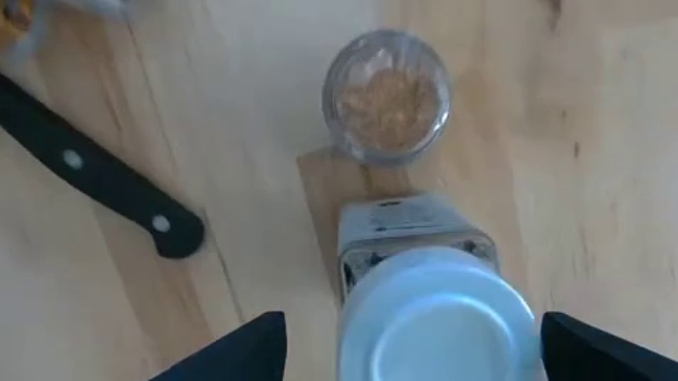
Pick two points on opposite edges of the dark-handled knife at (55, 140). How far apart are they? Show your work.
Actual size ≈ 1.7 cm
Edge pixels: (42, 160), (68, 123)
Size in pixels = sqrt((68 - 42)^2 + (160 - 123)^2) = 45 px
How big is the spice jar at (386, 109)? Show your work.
Actual size ≈ 3.8 cm
Edge pixels: (386, 30), (386, 164)
Size in pixels = 164 - 30 = 134 px
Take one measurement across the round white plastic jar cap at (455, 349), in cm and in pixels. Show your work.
Actual size ≈ 4.3 cm
Edge pixels: (339, 349), (539, 349)
Size in pixels = 539 - 339 = 200 px
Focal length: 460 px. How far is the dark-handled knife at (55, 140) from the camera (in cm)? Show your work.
Distance from the camera = focal length * actual size / size in pixels = 460 * 1.7 / 45 = 17.4 cm
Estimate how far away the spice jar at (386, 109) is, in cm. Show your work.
Distance from the camera = focal length * actual size / size in pixels = 460 * 3.8 / 134 = 13.0 cm
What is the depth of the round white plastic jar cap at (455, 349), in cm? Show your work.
Distance from the camera = focal length * actual size / size in pixels = 460 * 4.3 / 200 = 9.9 cm
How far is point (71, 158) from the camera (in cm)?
17.3
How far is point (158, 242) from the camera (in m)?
0.183
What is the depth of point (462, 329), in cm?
9.6
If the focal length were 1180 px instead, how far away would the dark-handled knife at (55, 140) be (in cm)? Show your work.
Distance from the camera = focal length * actual size / size in pixels = 1180 * 1.7 / 45 = 44.6 cm
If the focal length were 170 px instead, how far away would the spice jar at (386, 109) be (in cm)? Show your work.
Distance from the camera = focal length * actual size / size in pixels = 170 * 3.8 / 134 = 4.8 cm
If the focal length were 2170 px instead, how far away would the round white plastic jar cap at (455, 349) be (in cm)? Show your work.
Distance from the camera = focal length * actual size / size in pixels = 2170 * 4.3 / 200 = 46.7 cm
